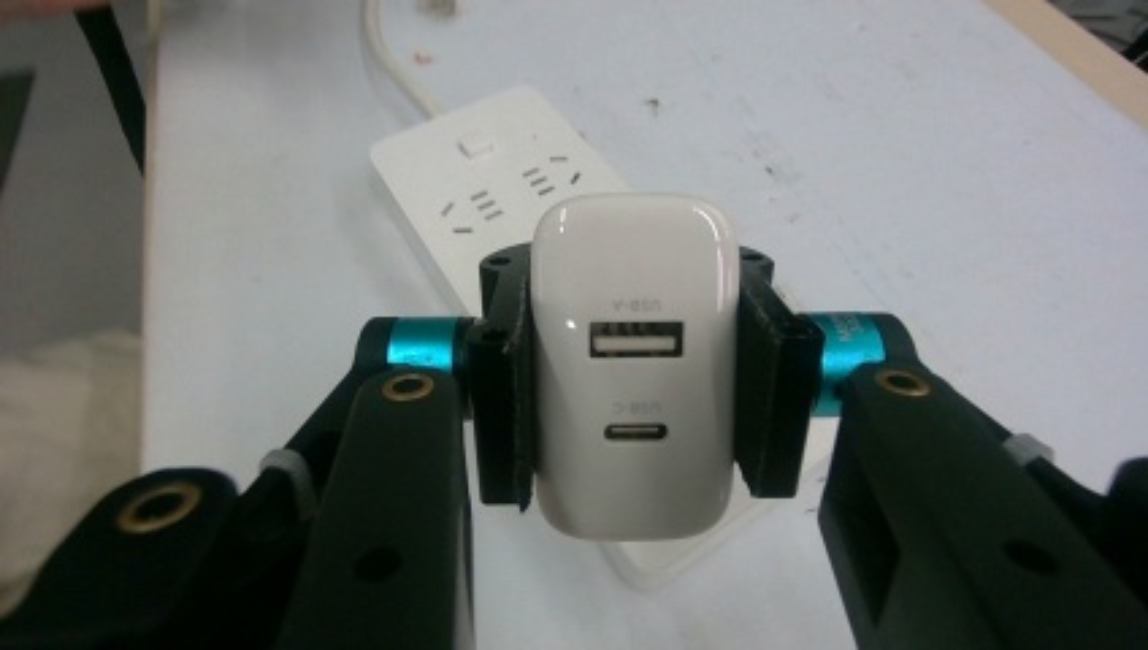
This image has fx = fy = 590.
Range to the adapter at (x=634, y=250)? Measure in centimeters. I'd estimate 9.5 centimeters.
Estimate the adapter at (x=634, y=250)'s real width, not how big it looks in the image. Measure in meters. Somewhere near 0.032 meters.
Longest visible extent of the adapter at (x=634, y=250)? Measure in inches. Around 2.3 inches long.
